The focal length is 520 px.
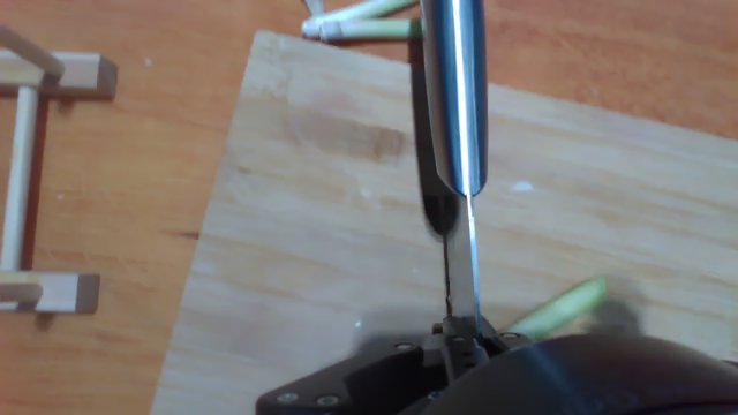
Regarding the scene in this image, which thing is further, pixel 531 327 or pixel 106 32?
pixel 106 32

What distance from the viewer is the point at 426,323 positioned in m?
0.261

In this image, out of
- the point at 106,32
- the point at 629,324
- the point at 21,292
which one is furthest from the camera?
the point at 106,32

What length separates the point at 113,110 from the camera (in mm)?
287

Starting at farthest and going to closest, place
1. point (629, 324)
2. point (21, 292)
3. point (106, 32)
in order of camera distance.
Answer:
point (106, 32), point (629, 324), point (21, 292)

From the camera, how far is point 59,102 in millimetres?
287

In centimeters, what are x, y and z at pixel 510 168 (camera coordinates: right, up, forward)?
(7.0, 2.1, 27.1)

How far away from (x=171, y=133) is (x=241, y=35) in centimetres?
6.7

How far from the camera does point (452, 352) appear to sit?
0.438 feet

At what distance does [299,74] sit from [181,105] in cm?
6.9

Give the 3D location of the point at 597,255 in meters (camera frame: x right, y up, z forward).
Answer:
(0.113, -0.023, 0.267)

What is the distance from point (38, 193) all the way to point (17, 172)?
1.7 cm

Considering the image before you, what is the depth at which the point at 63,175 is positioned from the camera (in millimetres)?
282

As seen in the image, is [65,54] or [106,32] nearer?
[65,54]

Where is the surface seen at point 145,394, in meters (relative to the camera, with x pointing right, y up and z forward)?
(-0.119, -0.096, 0.271)

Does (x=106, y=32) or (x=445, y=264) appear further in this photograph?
(x=106, y=32)

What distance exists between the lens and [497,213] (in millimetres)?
268

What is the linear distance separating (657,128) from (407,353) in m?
0.213

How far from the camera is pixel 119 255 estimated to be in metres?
0.278

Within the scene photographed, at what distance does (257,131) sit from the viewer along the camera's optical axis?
0.888 feet

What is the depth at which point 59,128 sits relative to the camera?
0.935 ft

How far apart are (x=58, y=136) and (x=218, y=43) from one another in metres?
0.100

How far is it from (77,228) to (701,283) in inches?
12.81
